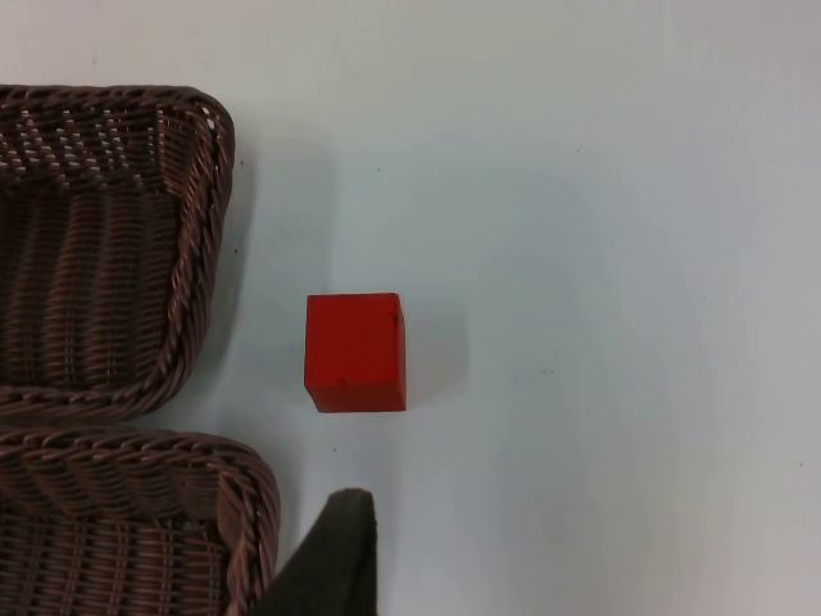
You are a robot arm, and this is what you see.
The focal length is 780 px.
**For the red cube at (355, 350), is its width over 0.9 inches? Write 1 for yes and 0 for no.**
1

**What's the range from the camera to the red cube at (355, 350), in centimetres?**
39.1 centimetres

